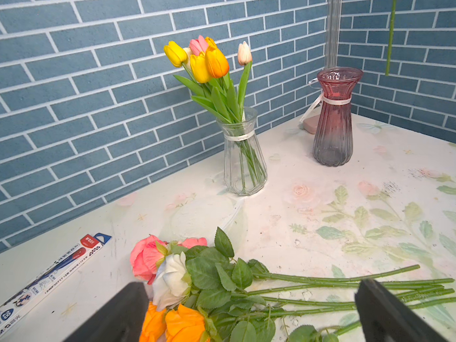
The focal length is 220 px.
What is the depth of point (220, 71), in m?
0.361
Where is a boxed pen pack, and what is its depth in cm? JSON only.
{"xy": [4, 317], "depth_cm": 36.6}
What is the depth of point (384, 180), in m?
0.527
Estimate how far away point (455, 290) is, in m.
0.328
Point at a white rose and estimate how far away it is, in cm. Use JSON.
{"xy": [170, 288], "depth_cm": 31.0}
